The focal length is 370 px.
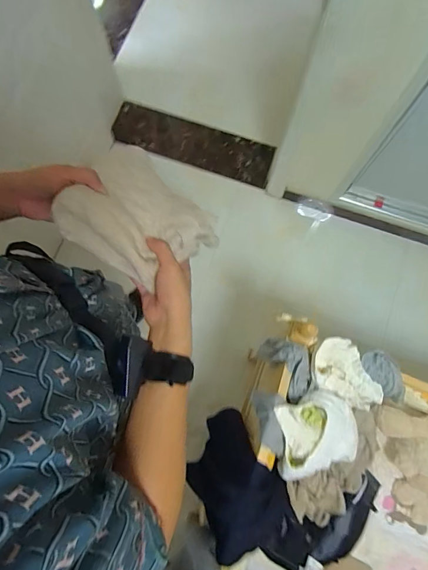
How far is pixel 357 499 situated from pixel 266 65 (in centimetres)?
176.1

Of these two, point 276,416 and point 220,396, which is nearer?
point 276,416

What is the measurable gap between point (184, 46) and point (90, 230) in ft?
5.885

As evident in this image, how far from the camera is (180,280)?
480 mm

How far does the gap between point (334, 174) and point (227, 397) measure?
109.7 cm

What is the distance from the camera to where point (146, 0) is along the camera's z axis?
1.907m

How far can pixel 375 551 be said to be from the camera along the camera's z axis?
3.036ft

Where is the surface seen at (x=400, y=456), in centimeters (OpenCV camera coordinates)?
(44.6, 41.1, 89.7)

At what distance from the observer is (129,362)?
0.452 metres

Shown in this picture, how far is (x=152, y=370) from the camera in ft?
1.492

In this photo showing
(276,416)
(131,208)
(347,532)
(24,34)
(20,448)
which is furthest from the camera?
(24,34)

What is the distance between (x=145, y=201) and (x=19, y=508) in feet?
1.319

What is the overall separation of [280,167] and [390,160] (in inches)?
17.01

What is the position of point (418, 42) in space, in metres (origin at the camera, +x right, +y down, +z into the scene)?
(0.536, -0.637, 0.984)

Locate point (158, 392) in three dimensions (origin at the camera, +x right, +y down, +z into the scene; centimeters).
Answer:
(-6.5, 12.6, 43.9)

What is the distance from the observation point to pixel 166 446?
43.0 centimetres

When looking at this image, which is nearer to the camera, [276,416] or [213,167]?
[276,416]

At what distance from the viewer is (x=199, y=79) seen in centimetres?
183.9

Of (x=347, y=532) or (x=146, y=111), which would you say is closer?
(x=347, y=532)

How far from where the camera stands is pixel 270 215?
1.775 metres

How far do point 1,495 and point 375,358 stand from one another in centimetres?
75.1

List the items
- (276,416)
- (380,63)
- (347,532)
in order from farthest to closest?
1. (380,63)
2. (347,532)
3. (276,416)

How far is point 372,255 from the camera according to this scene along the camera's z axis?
5.445 feet
